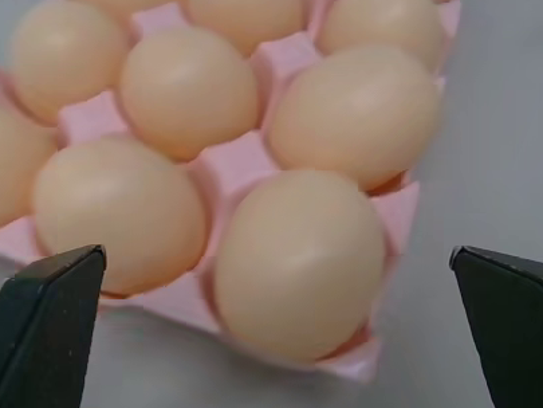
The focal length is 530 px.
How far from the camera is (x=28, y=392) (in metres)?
0.063

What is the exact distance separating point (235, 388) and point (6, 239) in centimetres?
6.7

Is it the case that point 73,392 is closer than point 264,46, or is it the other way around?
point 73,392

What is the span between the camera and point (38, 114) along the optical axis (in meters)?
0.146

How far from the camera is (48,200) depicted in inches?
4.54

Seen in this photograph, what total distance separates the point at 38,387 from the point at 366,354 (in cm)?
7.2

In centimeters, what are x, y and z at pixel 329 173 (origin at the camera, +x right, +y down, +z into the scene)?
(1.3, -0.7, 12.6)

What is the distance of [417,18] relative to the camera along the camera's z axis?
16.1 centimetres

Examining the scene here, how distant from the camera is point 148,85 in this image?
0.136 m

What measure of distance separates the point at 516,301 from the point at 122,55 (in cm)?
12.2

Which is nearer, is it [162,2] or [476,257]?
[476,257]

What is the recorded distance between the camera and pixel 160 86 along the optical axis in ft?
0.445

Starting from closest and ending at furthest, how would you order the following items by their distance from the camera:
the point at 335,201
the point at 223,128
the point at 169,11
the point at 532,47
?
the point at 335,201 → the point at 223,128 → the point at 169,11 → the point at 532,47

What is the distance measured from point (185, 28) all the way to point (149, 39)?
0.035ft

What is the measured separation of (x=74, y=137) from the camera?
140 millimetres

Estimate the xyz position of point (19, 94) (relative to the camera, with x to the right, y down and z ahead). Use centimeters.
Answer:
(-7.2, -3.1, 14.7)

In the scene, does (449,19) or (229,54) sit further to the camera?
(449,19)

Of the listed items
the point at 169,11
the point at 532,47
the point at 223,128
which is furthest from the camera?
the point at 532,47

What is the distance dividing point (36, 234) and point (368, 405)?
0.092 metres

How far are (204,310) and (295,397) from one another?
0.037 metres

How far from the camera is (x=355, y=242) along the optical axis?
0.112 meters

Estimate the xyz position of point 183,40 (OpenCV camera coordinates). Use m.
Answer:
(-0.024, -0.044, 0.144)

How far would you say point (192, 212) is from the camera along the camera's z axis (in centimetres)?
12.7
